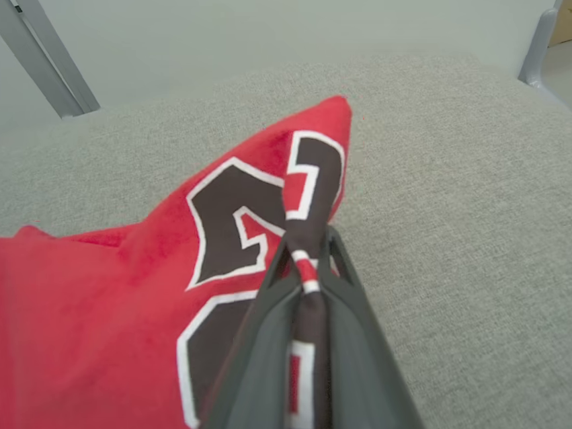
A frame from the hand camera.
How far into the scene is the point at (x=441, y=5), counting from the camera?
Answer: Its depth is about 622 mm.
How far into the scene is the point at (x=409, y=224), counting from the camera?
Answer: Its depth is about 191 mm.
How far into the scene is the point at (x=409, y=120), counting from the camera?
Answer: Its depth is about 258 mm.
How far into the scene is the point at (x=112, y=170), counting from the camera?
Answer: Its depth is about 253 mm.
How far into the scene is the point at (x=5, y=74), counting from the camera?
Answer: Its depth is about 537 mm.
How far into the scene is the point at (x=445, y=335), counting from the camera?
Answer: Its depth is about 151 mm.
